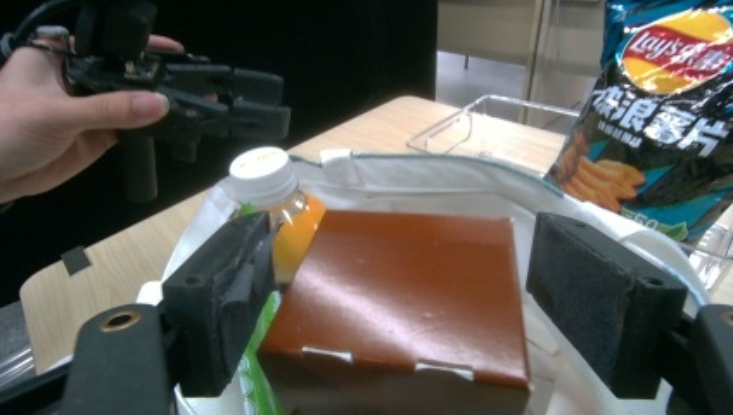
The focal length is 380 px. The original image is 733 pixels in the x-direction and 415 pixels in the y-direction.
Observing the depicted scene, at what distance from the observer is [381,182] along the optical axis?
26.0 cm

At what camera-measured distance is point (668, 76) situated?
25.5 centimetres

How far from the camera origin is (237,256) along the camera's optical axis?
0.252 feet

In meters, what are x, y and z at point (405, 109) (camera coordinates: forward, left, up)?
(0.622, -0.066, 0.165)

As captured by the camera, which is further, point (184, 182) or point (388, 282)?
point (184, 182)

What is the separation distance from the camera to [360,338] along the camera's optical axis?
0.062 m

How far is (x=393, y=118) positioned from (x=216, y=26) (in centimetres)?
84.4

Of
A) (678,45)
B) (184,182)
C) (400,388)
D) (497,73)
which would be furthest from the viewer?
(497,73)

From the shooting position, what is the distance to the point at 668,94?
0.256 meters

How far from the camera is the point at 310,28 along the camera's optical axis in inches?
52.03

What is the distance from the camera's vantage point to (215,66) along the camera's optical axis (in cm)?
29.4

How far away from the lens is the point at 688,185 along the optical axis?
254 mm

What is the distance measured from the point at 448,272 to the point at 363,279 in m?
0.016

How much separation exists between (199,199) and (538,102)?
1.620 meters

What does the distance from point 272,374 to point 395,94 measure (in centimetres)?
159.0

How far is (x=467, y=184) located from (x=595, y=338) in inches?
5.95

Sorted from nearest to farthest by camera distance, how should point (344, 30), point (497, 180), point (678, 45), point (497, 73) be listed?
point (497, 180)
point (678, 45)
point (344, 30)
point (497, 73)

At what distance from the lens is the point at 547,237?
0.305 feet

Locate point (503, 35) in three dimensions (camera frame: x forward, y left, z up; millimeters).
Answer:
(1599, -594, 747)

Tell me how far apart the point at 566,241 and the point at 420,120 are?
0.520m

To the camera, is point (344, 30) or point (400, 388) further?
point (344, 30)

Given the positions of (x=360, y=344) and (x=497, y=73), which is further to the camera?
(x=497, y=73)

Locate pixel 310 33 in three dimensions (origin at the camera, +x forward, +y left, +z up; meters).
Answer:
(1.329, 0.195, 0.625)
